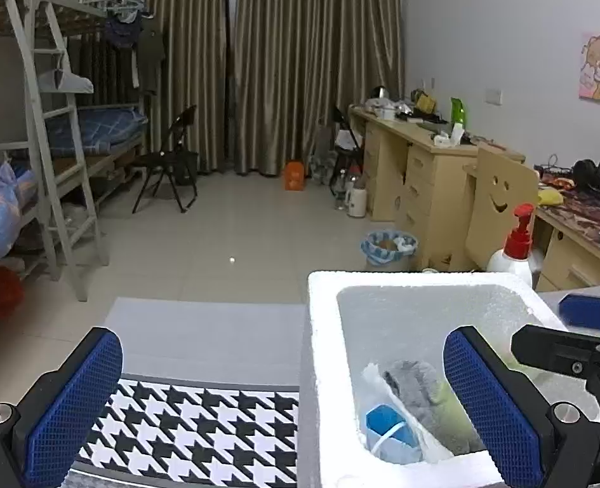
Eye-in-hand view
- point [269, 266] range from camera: 2.2 m
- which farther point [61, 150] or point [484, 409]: point [61, 150]
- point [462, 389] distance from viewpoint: 0.1 m
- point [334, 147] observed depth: 3.3 m
